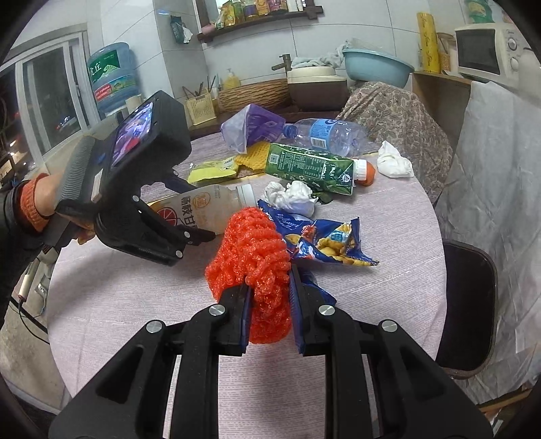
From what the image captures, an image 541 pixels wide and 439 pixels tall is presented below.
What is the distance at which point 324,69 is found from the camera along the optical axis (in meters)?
0.624

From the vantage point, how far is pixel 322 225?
175mm

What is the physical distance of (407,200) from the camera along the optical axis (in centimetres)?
24.4

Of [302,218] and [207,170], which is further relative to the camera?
[207,170]

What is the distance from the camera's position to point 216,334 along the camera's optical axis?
0.067 m

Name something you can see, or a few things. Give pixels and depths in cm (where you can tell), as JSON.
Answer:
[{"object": "round counter", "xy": [389, 270], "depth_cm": 17.5}, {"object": "orange foam net", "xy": [253, 246]}]

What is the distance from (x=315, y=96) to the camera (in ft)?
2.223

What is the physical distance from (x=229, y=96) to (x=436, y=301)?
979 mm

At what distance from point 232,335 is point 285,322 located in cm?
4.9

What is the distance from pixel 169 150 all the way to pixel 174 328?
9.7cm

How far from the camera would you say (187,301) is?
0.187 metres

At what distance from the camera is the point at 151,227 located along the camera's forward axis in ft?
0.545

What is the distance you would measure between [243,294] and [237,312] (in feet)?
0.041

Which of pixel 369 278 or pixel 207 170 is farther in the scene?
pixel 207 170

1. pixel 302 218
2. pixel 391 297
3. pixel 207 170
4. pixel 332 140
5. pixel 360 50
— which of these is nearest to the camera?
pixel 391 297

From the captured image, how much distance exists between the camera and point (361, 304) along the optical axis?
15.6 centimetres

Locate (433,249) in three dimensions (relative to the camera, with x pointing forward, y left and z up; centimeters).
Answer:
(17.7, -18.0, -3.4)

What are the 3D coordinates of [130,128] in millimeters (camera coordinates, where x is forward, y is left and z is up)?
(117, 104, 67)
